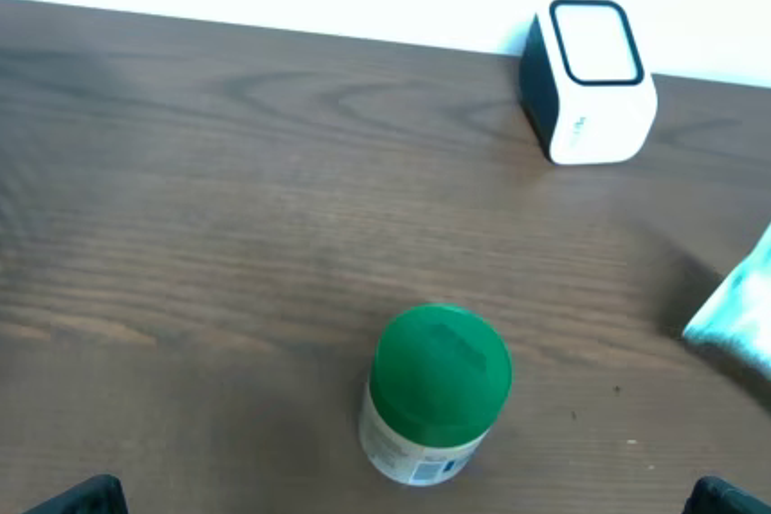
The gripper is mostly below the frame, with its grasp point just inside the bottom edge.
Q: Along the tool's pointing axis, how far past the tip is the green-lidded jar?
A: about 15.1 centimeters
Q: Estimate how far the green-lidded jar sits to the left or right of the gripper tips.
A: 1.7 centimeters to the right
